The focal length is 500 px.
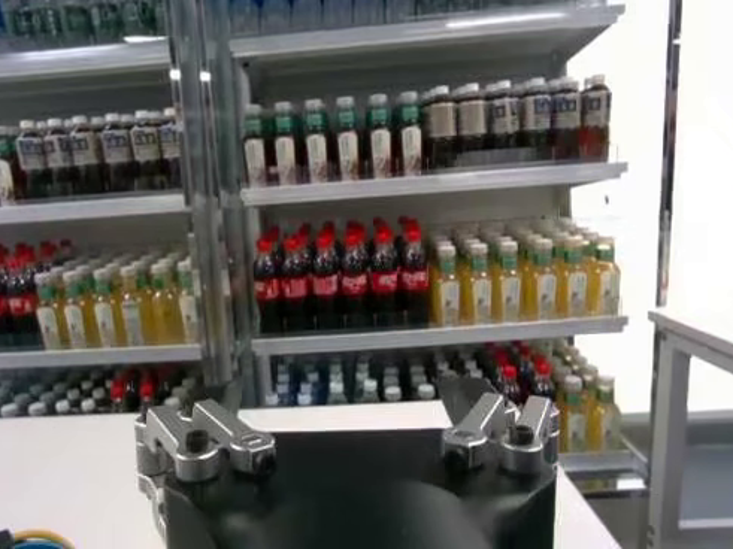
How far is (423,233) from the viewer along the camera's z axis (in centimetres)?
145.9

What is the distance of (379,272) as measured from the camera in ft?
3.823

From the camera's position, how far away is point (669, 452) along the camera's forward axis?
1027 mm

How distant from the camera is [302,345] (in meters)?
1.157

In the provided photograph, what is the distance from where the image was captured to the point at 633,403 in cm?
173.6

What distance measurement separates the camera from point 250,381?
116.2cm

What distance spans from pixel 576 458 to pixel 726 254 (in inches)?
37.21

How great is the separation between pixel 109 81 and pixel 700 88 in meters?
1.720

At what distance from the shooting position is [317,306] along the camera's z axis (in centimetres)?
118.0

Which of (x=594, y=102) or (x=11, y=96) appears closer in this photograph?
(x=594, y=102)

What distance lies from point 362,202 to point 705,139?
3.570 feet

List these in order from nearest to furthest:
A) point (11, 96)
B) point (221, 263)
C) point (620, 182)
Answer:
point (221, 263) < point (11, 96) < point (620, 182)

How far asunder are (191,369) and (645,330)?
4.705 ft

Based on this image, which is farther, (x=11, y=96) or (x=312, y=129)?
(x=11, y=96)

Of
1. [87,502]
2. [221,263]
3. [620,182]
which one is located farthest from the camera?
[620,182]

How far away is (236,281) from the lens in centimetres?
115.7

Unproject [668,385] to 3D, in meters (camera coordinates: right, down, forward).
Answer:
(0.593, 0.220, 1.014)

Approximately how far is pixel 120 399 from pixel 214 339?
34.0 centimetres

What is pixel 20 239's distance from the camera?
4.743 feet

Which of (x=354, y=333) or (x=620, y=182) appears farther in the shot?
(x=620, y=182)

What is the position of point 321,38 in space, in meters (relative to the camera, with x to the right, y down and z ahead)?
(-0.103, -0.534, 1.117)

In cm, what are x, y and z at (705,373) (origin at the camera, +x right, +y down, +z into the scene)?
(128.2, 37.8, 195.9)

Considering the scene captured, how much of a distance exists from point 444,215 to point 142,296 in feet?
2.834
